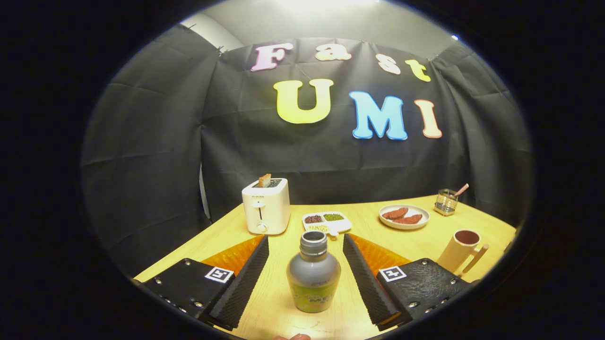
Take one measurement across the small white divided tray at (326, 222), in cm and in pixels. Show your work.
Actual span ≈ 16.3 cm
Edge pixels: (303, 225), (351, 223)
Span in the image = √((351 - 303)² + (225 - 223)²) = 48 px
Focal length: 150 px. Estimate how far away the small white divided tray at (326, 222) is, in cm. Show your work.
Distance = focal length · actual span / span in the image = 150 · 16.3 / 48 = 50.9 cm
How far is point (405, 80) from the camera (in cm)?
68.0
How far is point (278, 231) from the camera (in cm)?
43.1
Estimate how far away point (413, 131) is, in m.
0.711
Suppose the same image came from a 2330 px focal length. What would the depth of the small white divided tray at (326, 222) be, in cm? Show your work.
Distance = focal length · actual span / span in the image = 2330 · 16.3 / 48 = 791.2 cm
